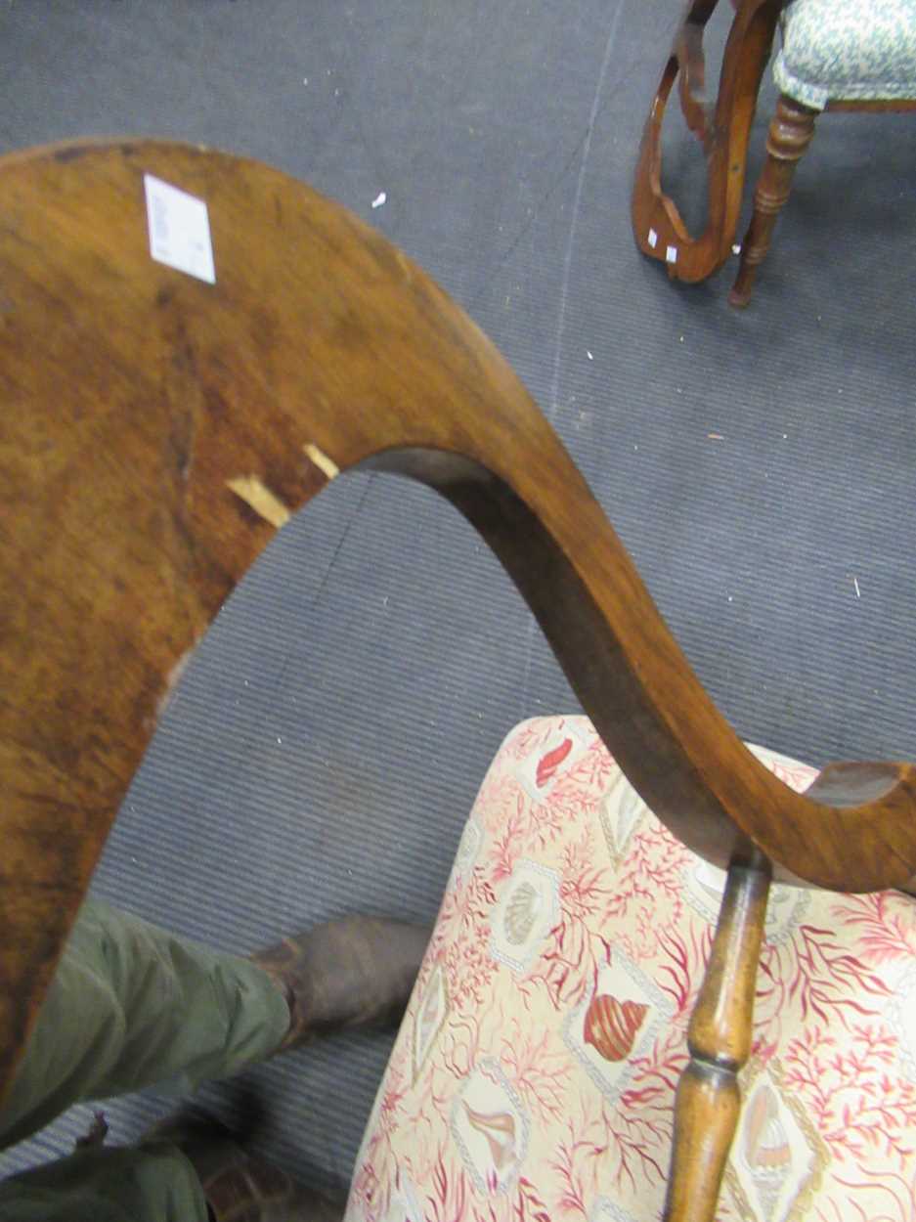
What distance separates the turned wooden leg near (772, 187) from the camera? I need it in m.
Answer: ~1.397 m
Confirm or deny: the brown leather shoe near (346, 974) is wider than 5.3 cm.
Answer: yes
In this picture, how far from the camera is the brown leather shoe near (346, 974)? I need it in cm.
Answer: ~121.0 cm
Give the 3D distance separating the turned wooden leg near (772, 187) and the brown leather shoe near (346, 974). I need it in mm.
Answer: ~966 mm
